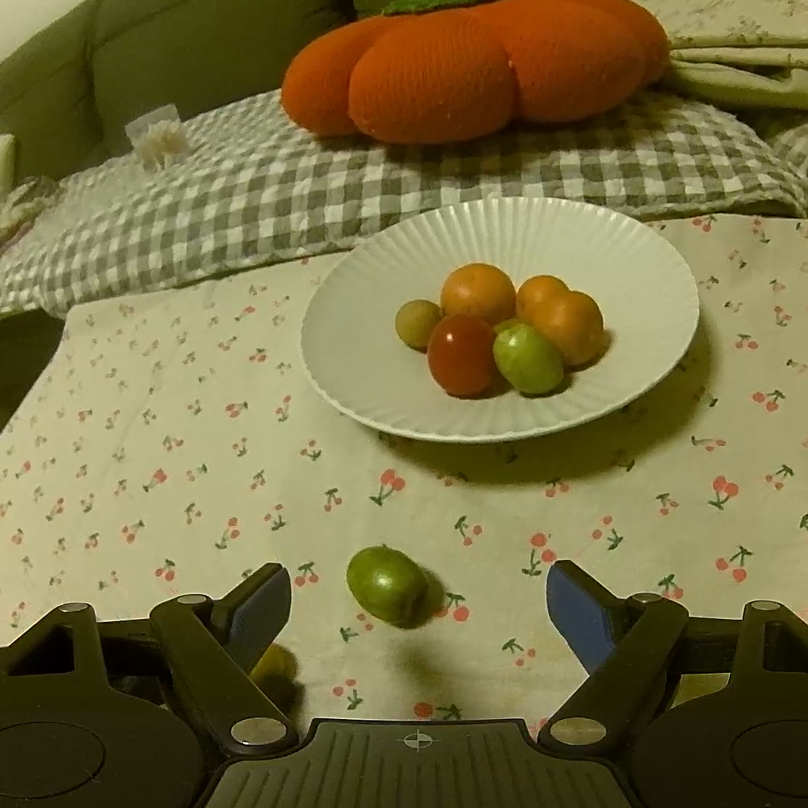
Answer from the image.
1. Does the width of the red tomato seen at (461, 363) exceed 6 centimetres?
Nope
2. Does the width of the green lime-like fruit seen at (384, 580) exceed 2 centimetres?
Yep
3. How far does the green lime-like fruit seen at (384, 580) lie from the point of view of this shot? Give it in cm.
20.2 centimetres
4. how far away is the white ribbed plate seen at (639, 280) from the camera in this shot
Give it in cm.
27.6 centimetres
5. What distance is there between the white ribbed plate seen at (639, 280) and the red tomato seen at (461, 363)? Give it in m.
0.120 metres
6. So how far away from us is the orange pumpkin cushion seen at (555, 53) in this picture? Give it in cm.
31.2 centimetres
